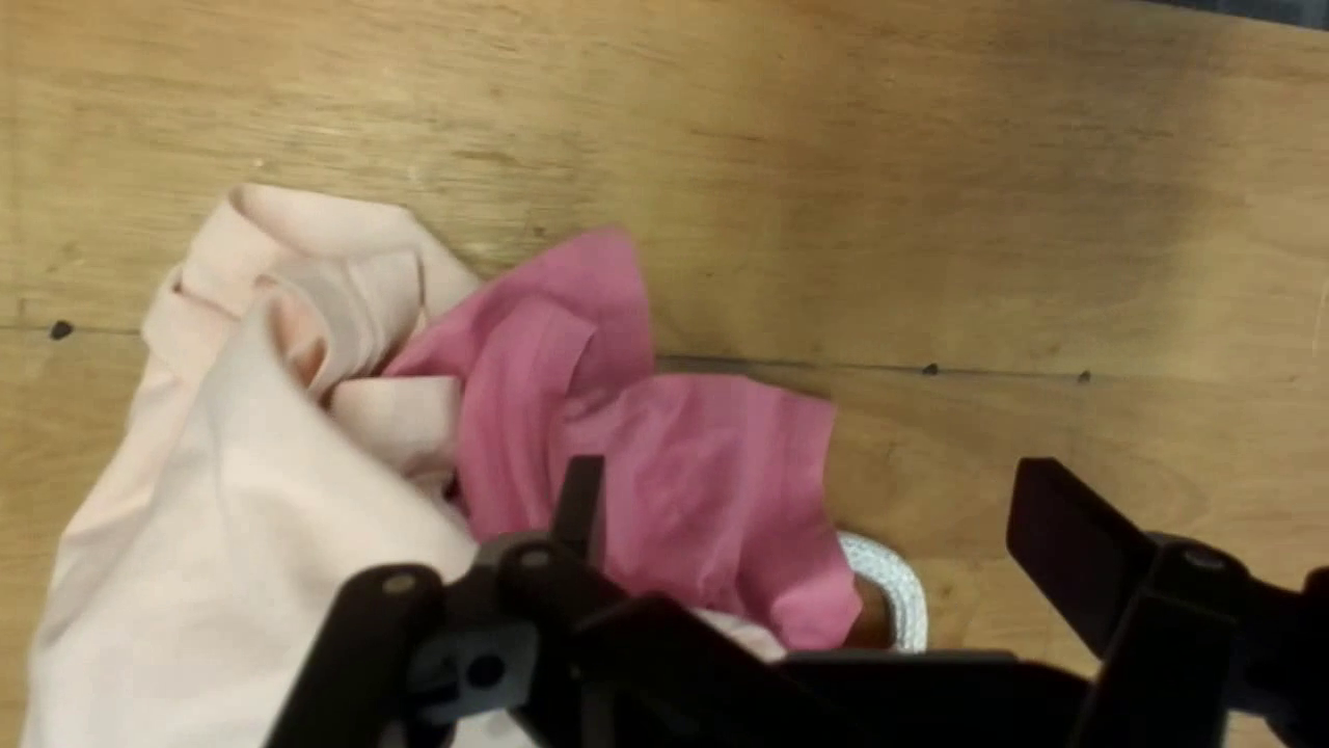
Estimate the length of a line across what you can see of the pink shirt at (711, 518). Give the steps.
Actual size ≈ 18.4 cm
Endpoints: (455, 308), (852, 633)
Size in the image = √((852 − 455)² + (633 − 308)²) = 513 px
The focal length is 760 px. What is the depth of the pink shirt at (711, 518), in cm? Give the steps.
Depth = focal length × actual size / size in the image = 760 × 18.4 / 513 = 27.3 cm
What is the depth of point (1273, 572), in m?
0.341
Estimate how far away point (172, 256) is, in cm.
23.2
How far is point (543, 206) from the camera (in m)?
0.251
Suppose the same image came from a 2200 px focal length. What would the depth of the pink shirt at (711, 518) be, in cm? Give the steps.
Depth = focal length × actual size / size in the image = 2200 × 18.4 / 513 = 78.9 cm
